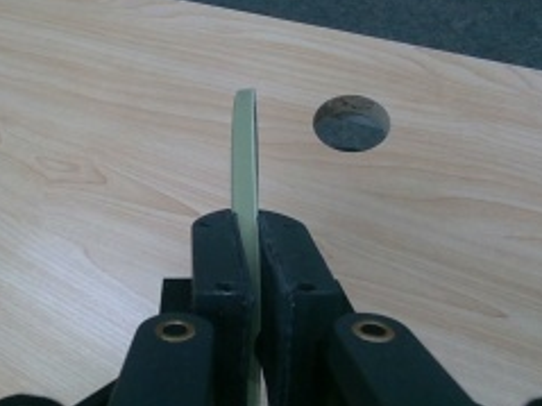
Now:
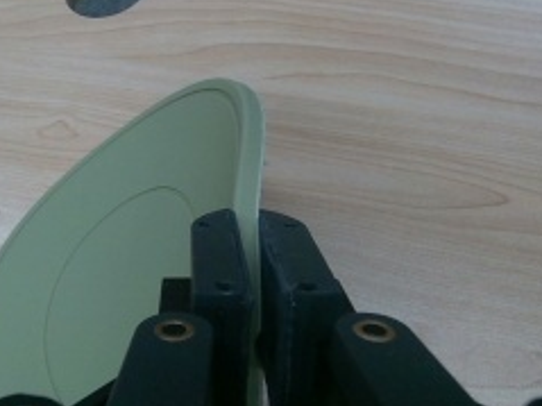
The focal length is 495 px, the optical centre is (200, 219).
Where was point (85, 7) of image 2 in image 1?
[330, 139]
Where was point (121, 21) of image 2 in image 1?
[365, 159]
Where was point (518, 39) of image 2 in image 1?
out of view
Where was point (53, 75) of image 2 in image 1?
[306, 198]
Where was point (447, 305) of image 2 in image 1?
out of view
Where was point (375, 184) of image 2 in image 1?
out of view
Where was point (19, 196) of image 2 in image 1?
hidden
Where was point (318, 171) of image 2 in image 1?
out of view
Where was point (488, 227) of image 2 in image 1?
out of view
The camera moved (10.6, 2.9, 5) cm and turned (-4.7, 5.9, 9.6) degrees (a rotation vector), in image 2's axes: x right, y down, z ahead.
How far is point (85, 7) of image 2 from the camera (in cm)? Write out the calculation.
In image 1: (330, 139)
Lens distortion: small
Corrected for the turn = (330, 139) rotated by (4.7, -5.9, -9.6) degrees = (260, 82)
Parallax in x = 260 - 85 = 175 px
Pixels from centre = 260 - 200 = 60 px
Depth = (focal length * move right - pixels from centre * move ahead) / parallax = (495 * 10.6 - 60 * 5) / 175 = (5247 - 300) / 175 = 4947 / 175 = 28.3 cm
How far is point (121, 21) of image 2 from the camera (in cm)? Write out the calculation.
In image 1: (365, 159)
Lens distortion: small
Corrected for the turn = (365, 159) rotated by (4.7, -5.9, -9.6) degrees = (297, 97)
Parallax in x = 297 - 121 = 176 px
Pixels from centre = 297 - 200 = 97 px
Depth = (focal length * move right - pixels from centre * move ahead) / parallax = (495 * 10.6 - 97 * 5) / 176 = (5247 - 485) / 176 = 4762 / 176 = 27.1 cm
